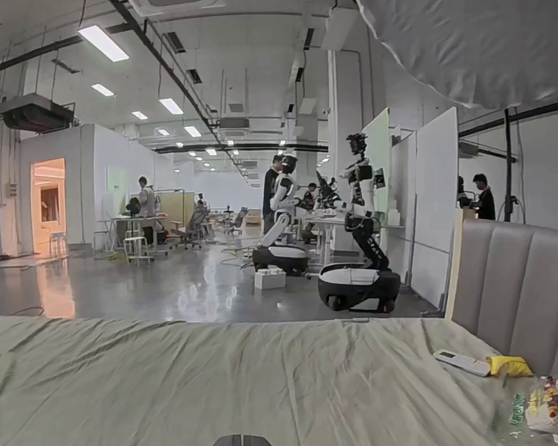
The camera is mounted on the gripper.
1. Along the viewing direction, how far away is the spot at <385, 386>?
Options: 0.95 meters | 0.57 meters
0.57 meters
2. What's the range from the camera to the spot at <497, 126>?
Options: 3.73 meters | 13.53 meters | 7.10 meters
7.10 meters
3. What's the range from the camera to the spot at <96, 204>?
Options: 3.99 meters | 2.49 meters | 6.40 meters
6.40 meters
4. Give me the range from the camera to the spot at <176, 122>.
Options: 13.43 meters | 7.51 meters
7.51 meters
